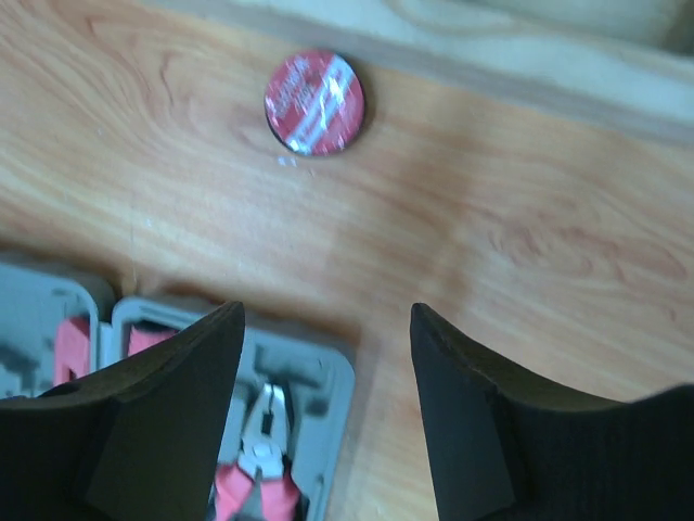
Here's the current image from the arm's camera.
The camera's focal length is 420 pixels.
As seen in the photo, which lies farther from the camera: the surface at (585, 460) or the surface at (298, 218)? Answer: The surface at (298, 218)
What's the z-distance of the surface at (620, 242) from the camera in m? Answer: Approx. 0.179 m
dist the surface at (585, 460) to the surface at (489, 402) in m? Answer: Approx. 0.022 m
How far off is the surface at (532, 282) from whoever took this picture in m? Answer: Approx. 0.190 m
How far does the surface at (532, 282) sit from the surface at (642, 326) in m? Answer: Approx. 0.052 m
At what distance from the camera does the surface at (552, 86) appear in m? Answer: Approx. 0.125 m
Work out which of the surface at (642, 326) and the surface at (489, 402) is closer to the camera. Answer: The surface at (489, 402)
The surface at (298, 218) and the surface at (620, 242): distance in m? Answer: Approx. 0.142 m
